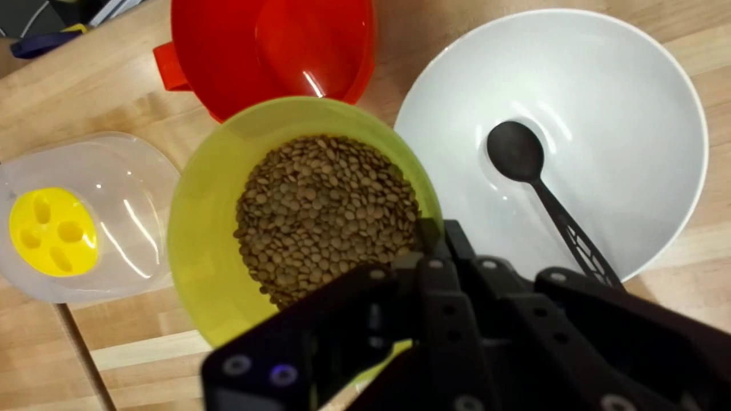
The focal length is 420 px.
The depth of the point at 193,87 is 28.4 cm.
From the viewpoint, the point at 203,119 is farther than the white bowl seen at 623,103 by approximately 11.1 cm.
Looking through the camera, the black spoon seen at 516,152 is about 30.0 cm away.
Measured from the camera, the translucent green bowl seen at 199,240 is 19.6 cm away.
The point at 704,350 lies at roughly 9.3 cm from the camera.
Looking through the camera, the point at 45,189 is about 38.5 cm away.
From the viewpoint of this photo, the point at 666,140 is 25.1 cm away.
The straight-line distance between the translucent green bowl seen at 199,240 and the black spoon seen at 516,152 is 22.0 cm.
